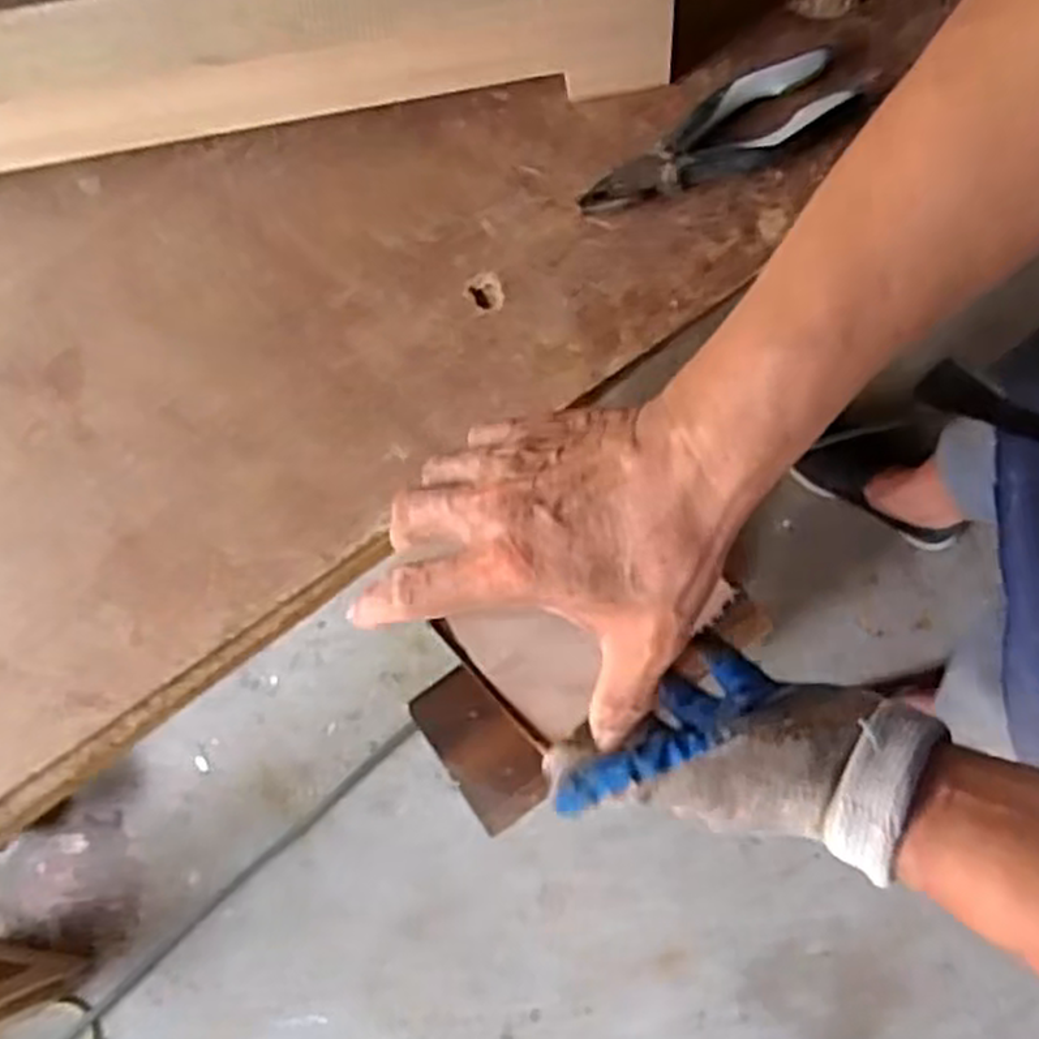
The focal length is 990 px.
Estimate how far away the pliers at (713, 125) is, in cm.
64.5
